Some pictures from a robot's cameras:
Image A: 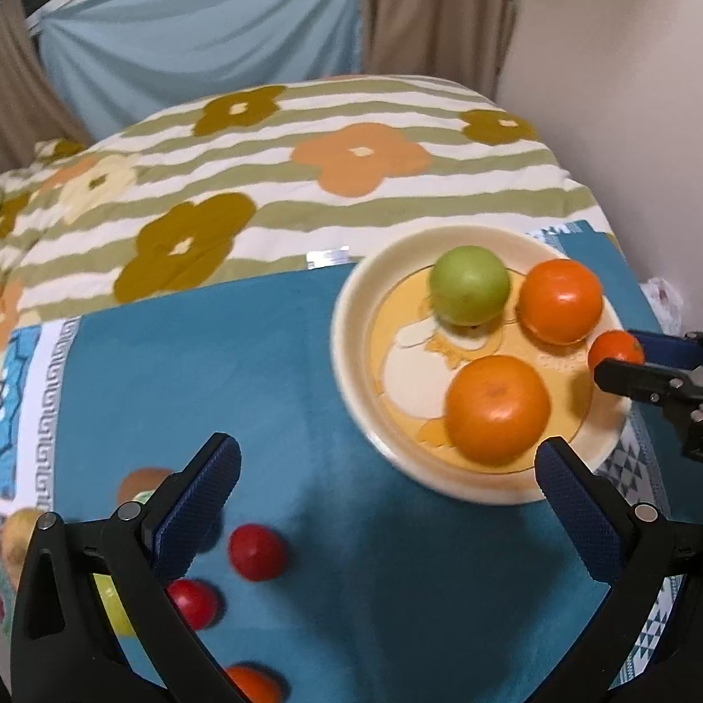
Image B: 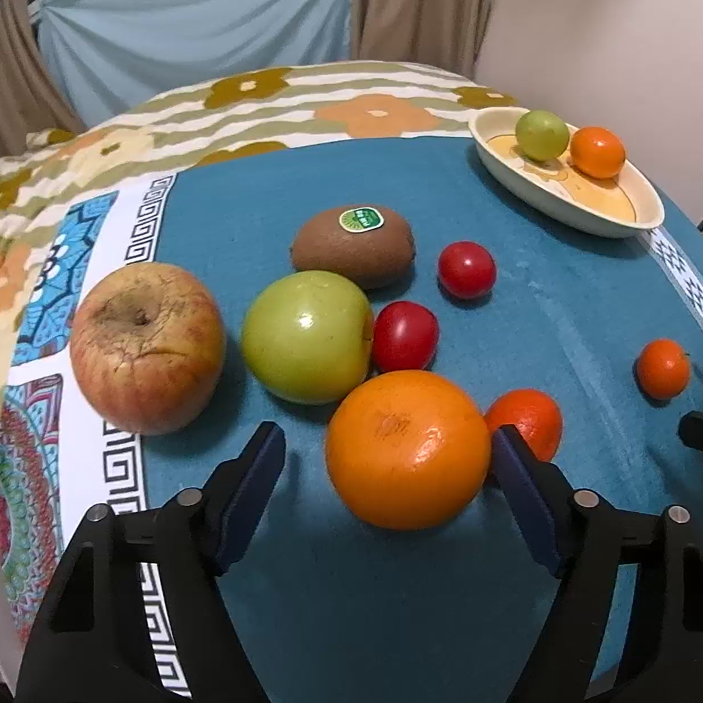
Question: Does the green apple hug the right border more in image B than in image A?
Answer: No

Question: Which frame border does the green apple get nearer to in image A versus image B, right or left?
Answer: Right

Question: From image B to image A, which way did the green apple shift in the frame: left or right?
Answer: Right

